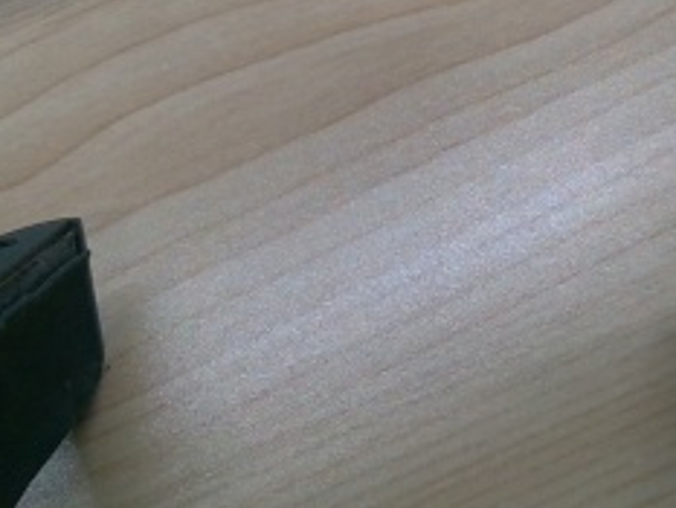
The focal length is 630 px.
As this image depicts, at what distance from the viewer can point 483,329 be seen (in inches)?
3.85

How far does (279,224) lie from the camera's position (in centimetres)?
10.5

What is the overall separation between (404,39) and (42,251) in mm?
76

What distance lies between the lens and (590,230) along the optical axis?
0.104 meters

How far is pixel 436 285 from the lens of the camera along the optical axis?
10.1 cm

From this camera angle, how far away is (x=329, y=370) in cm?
9.6

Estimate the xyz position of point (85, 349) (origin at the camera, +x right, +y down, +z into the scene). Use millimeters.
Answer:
(-33, 13, 84)

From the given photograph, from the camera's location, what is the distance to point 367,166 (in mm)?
109

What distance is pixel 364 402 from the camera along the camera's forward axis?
0.094 m

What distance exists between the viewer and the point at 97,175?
0.110 meters

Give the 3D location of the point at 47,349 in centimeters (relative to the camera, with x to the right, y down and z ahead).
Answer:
(-3.4, 1.1, 7.5)

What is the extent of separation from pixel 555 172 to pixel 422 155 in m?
0.023

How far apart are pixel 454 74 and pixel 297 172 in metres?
0.035

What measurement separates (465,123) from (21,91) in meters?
0.081

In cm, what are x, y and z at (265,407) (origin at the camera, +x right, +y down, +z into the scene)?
(-1.1, 2.3, 9.4)

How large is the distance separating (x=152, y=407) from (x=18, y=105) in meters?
0.062

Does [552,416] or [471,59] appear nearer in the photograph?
[552,416]

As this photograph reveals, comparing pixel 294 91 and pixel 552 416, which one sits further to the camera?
pixel 294 91

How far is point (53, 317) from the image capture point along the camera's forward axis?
0.076 meters

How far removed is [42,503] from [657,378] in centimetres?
9.2
